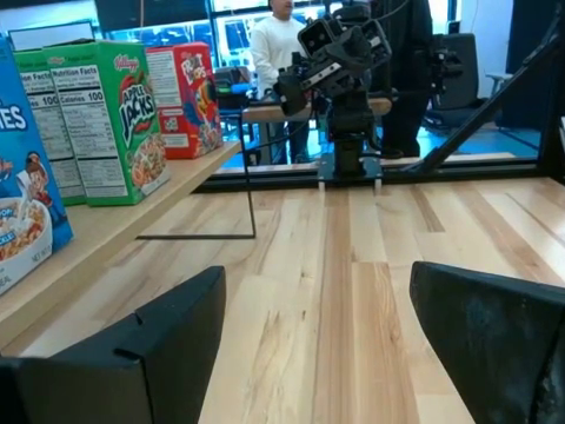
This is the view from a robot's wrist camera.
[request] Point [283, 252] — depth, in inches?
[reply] 20.8 in.
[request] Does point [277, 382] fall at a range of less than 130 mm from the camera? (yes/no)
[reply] No.
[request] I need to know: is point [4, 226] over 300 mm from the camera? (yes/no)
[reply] No.
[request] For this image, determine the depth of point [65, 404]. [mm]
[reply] 42 mm.
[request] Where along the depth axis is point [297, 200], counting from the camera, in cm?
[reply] 70.8 cm.
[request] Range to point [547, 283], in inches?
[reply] 15.9 in.
